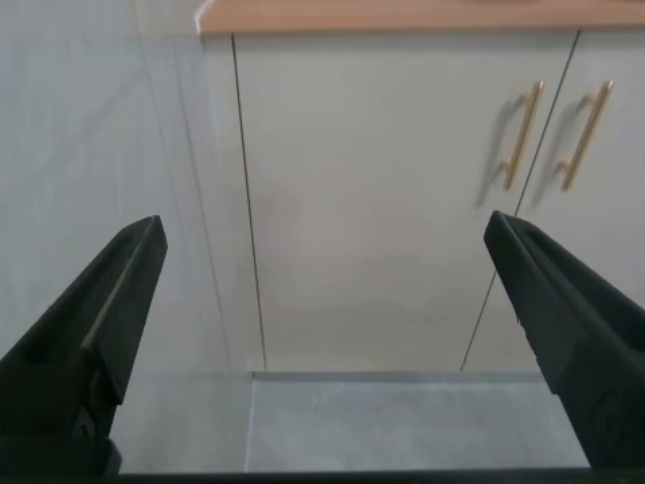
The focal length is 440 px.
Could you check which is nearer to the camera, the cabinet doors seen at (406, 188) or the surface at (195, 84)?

The surface at (195, 84) sits closer.

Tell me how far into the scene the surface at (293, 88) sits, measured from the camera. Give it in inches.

Approximately 20.5 in.

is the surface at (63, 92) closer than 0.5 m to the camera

Yes.

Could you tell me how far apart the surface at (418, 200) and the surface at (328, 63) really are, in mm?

Just about 235 mm.

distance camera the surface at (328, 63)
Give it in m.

0.506 m.

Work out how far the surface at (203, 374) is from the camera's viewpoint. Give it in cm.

The surface at (203, 374) sits about 50.5 cm away.

